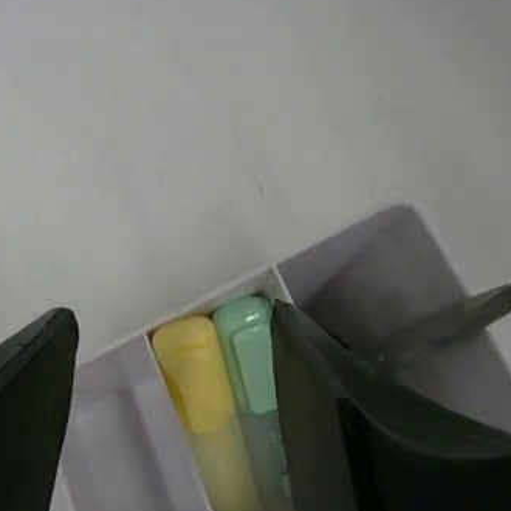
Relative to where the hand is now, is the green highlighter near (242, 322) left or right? Easy: right.
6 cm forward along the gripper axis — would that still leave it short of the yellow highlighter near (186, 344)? no
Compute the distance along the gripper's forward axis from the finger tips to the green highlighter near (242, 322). 4.0 cm or so.
